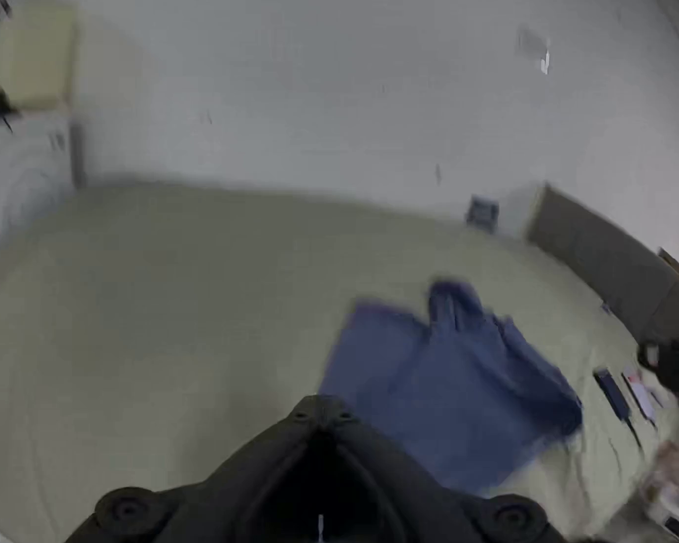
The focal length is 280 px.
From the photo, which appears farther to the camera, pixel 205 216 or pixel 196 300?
pixel 205 216

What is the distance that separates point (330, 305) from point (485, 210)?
38.75 inches

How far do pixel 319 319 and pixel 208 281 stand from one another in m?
0.18

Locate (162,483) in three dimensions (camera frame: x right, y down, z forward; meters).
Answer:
(-0.156, 0.188, 0.167)

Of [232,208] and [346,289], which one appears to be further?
[232,208]

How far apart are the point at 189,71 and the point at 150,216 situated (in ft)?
2.10

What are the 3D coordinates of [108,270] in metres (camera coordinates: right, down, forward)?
(-0.390, -0.006, 0.367)

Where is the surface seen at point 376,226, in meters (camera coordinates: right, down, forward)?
(0.098, -0.119, 0.738)

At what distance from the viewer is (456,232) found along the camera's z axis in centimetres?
83.5

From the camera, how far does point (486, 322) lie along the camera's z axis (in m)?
0.43

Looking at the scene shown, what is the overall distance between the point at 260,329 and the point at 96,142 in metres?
1.08

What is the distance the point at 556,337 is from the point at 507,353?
231 millimetres

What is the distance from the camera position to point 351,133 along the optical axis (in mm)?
888

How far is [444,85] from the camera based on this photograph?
2.674 ft

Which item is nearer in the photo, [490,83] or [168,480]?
[168,480]

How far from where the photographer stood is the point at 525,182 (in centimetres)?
107.2

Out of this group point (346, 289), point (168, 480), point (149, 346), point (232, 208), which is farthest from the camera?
point (232, 208)

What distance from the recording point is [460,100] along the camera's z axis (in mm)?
848

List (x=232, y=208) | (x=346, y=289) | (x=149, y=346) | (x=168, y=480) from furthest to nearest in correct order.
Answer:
(x=232, y=208) > (x=346, y=289) > (x=149, y=346) > (x=168, y=480)

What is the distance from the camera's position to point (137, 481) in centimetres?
15.8

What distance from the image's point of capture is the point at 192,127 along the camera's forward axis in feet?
2.88

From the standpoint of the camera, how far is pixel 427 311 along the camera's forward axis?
1.512 feet

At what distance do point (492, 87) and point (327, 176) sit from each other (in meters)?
0.74
